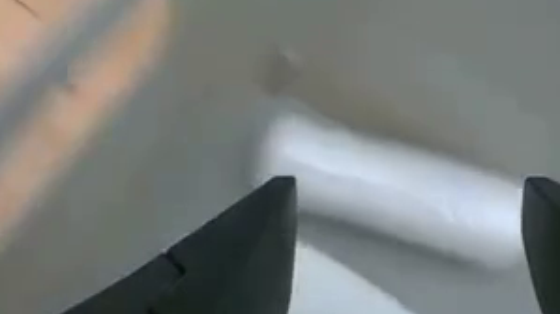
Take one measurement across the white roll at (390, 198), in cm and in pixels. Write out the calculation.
Real span ≈ 2.8 cm
Opposite edges: (380, 234), (407, 147)
Span in pixels = sqrt((407 - 380)^2 + (234 - 147)^2) = 91 px
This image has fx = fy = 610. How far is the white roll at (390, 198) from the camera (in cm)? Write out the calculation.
Distance = focal length * real span / span in pixels = 610 * 2.8 / 91 = 18.8 cm
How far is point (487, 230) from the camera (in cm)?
18.1
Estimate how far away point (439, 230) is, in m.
0.18
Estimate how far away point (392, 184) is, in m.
0.18
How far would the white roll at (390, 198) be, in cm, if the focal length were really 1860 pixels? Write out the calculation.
Distance = focal length * real span / span in pixels = 1860 * 2.8 / 91 = 57.2 cm
